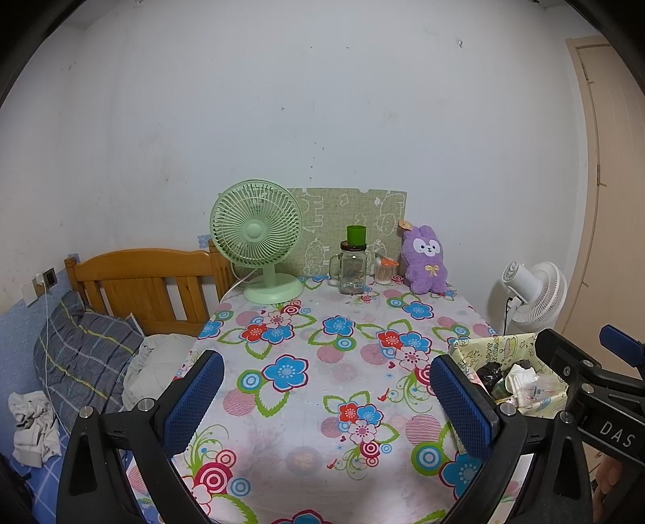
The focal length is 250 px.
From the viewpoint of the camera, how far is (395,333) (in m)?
0.527

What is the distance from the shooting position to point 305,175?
69.4cm

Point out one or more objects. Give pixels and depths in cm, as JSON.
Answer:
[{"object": "wooden headboard", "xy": [140, 283], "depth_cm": 76.7}, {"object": "green desk fan", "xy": [259, 242], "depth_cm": 53.9}, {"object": "small cotton-swab jar", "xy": [385, 270], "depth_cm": 73.8}, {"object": "purple plush bunny", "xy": [426, 260], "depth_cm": 68.8}, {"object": "floral table", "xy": [315, 362], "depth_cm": 44.9}]

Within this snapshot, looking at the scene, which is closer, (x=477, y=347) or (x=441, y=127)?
(x=477, y=347)

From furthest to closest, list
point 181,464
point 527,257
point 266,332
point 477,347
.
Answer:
point 527,257, point 266,332, point 477,347, point 181,464

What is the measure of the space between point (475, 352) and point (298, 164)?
0.659 meters

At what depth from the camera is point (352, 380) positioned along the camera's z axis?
1.330 ft

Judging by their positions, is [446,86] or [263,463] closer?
[263,463]

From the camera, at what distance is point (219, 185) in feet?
2.256

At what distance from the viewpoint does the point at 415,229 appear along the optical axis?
0.745 meters

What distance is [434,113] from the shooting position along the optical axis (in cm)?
60.5

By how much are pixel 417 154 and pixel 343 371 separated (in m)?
0.662

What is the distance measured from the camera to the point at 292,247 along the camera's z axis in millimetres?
593

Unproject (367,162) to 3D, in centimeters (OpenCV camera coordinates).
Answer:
(12.7, -35.9, 68.2)

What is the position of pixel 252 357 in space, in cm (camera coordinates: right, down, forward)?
(-14.2, 14.9, 45.6)

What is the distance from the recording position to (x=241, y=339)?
50.6cm

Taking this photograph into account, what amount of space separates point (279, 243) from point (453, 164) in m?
0.616

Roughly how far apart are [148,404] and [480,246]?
0.991 meters
